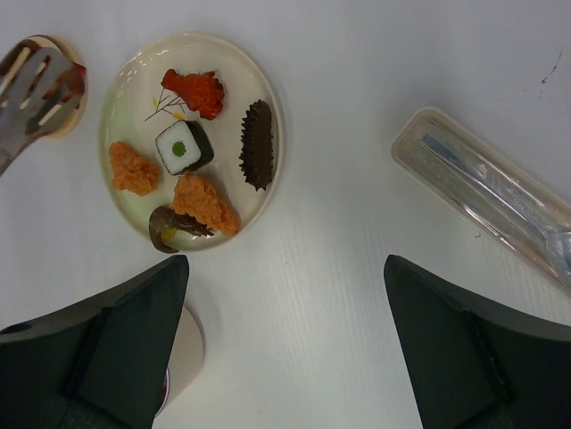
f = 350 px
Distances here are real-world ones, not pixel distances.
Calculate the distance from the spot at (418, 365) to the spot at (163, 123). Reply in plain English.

Best guess: 32.4 centimeters.

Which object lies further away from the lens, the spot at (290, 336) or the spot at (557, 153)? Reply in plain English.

Farther: the spot at (290, 336)

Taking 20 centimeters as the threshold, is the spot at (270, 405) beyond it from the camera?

Yes.

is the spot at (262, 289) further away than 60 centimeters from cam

No.

